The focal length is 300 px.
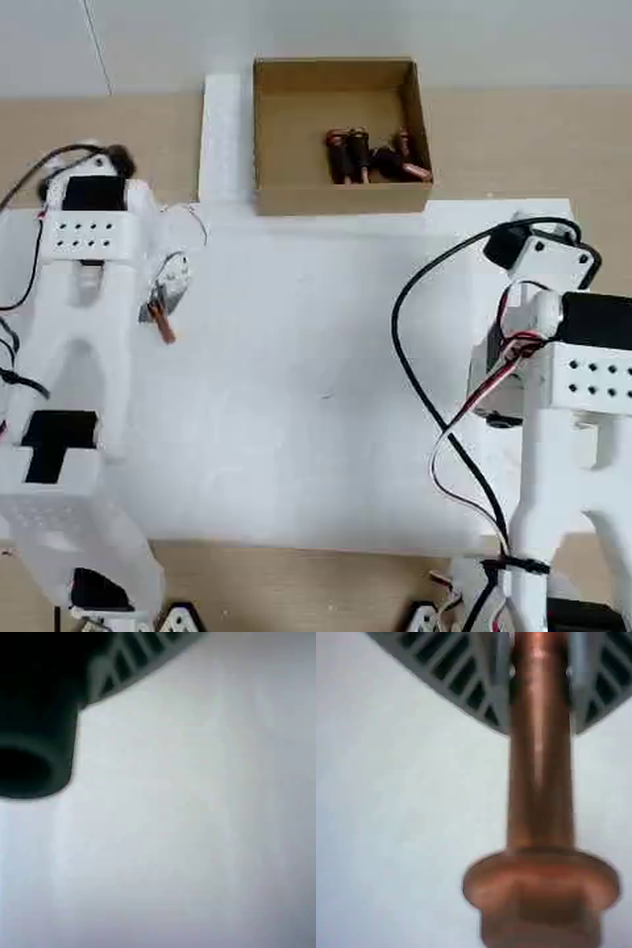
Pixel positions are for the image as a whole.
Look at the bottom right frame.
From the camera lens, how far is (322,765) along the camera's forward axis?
0.557 ft

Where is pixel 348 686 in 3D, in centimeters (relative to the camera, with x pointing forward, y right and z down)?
(14.9, -6.2, -5.1)

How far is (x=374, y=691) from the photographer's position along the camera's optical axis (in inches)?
5.92

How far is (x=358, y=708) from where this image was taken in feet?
0.507

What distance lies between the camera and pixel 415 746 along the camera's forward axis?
0.163 meters

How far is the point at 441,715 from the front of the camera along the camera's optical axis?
15.5cm

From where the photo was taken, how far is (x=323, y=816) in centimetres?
18.6

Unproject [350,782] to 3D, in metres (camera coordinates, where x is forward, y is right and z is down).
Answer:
(0.174, -0.071, -0.005)

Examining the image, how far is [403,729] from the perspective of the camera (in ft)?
0.522

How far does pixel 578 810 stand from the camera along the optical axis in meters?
0.180

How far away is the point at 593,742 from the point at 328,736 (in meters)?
0.140

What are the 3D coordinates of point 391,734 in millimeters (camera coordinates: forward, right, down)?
(160, -44, -29)

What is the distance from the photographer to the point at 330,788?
176 millimetres
